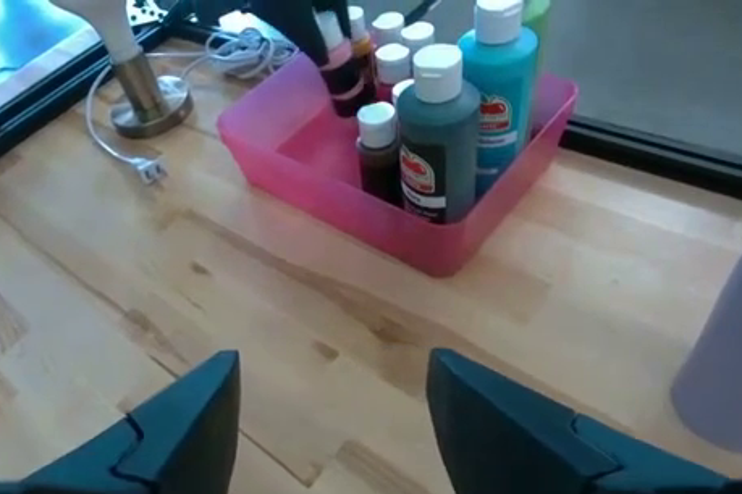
How much is the width of the bottle at 437,107 in inches?
Answer:
1.8 inches
What distance separates the bottle at 437,107 from the camera in inches?
Answer:
12.0 inches
